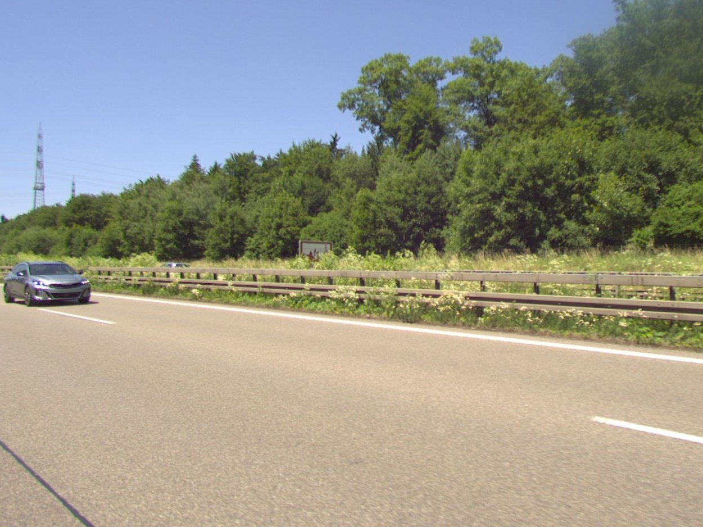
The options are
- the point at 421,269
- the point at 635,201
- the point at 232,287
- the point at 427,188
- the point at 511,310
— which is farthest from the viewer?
the point at 427,188

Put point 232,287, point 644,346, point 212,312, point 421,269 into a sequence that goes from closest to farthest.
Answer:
1. point 644,346
2. point 421,269
3. point 212,312
4. point 232,287

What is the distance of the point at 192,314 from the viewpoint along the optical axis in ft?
53.2

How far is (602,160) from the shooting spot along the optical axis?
40.6 meters

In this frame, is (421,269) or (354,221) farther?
(354,221)

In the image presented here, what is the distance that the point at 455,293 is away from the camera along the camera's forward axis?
12184 mm

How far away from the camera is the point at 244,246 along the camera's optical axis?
77037 mm

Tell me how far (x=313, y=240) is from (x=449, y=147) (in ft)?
59.1

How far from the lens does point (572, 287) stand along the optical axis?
37.8 feet

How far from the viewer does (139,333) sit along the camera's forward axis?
12.0m

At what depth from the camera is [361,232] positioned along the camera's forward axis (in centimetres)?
5658

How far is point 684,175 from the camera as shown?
38906mm

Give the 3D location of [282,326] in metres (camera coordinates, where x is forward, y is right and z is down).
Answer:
(12.85, -1.52, 1.38)

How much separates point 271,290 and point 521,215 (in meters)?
28.9

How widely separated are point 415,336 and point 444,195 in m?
45.8

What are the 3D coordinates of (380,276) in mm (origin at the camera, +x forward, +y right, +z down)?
(14329, 751, 307)

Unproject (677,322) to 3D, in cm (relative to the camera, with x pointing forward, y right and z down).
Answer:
(896, 549, 97)

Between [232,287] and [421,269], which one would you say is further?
[232,287]

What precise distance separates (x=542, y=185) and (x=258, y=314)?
3213cm

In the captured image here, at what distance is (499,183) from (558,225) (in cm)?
611

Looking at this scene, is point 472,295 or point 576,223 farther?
point 576,223

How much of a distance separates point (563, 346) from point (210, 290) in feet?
46.3

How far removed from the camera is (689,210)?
109 feet
